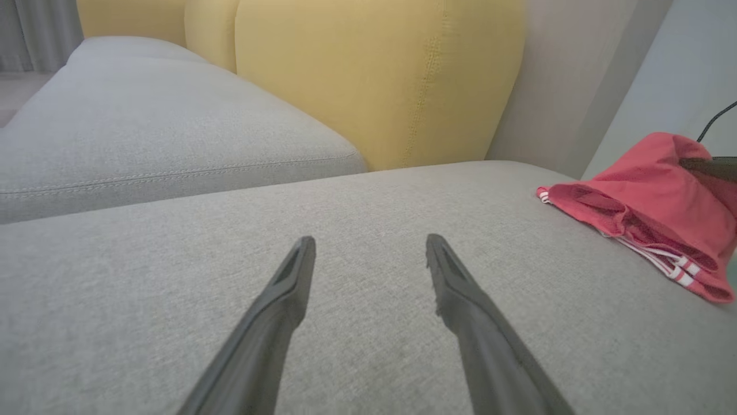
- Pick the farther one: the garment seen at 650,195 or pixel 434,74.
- Looks like pixel 434,74.
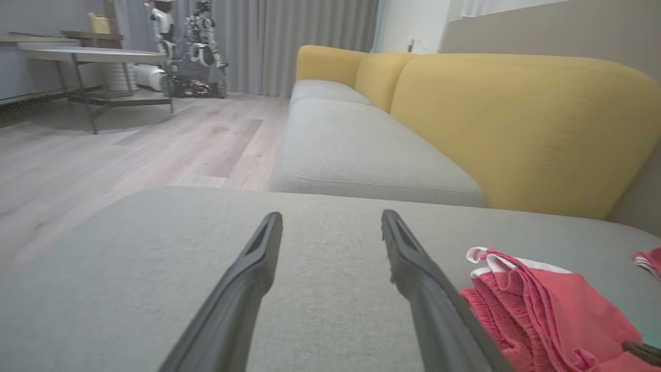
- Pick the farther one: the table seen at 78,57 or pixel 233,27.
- Looks like pixel 233,27.
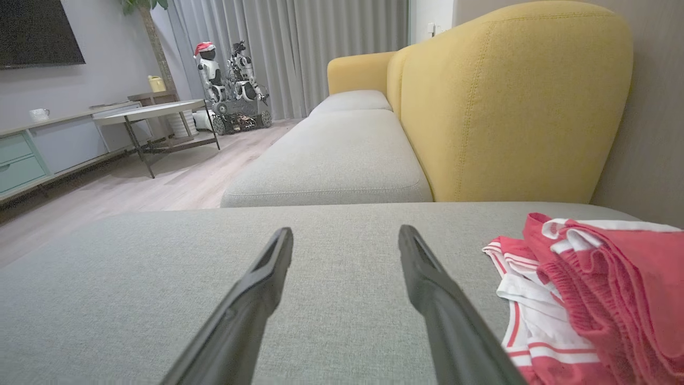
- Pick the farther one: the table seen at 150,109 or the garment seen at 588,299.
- Looks like the table.
